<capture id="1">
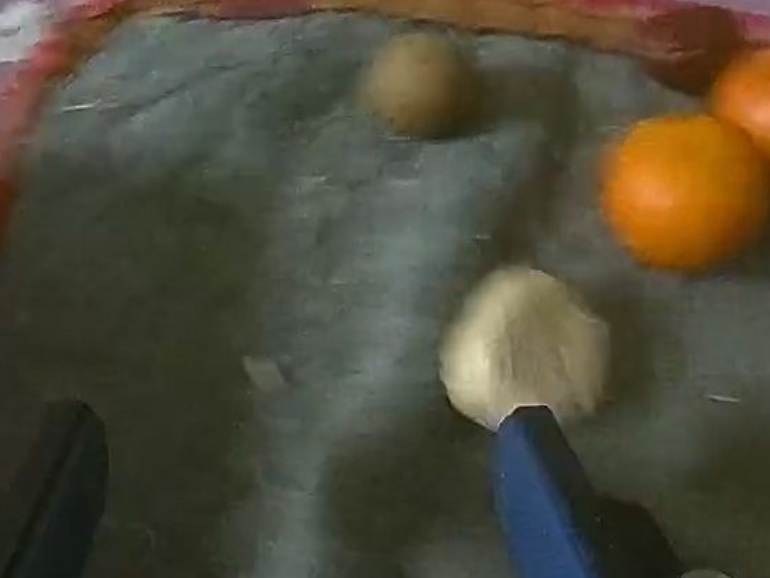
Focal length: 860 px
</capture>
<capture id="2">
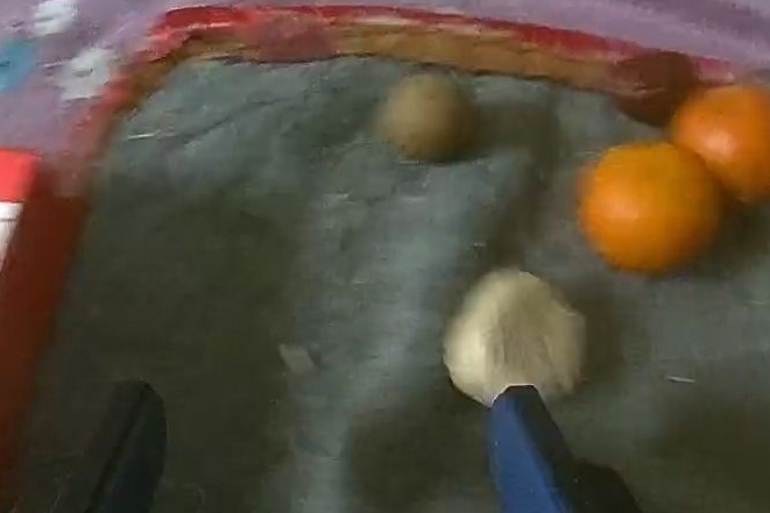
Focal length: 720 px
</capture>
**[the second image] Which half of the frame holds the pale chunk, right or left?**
right

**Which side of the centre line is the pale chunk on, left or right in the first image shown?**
right

